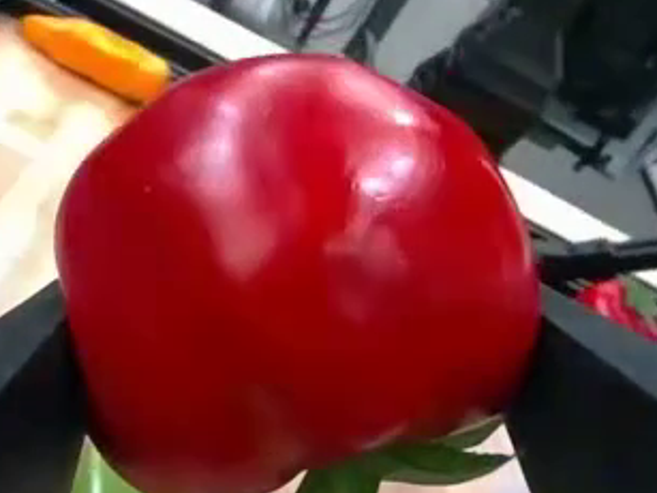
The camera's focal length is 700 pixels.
How much is the width of the red tomato @ <298, 260>? Answer in m. Round it. Reply in plain English.
Just about 0.06 metres.
Quick one: depth of the red tomato @ <298, 260>? Answer in m. Round it. Reply in plain English.
Maybe 0.08 metres.
